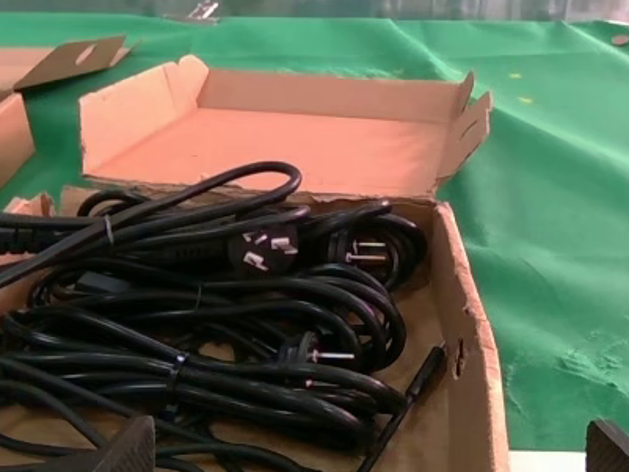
Input: At which pixel can you see any box wall, and how far away, in m? If something is missing from the image, reply none.
Output: (x=474, y=353), 0.245 metres
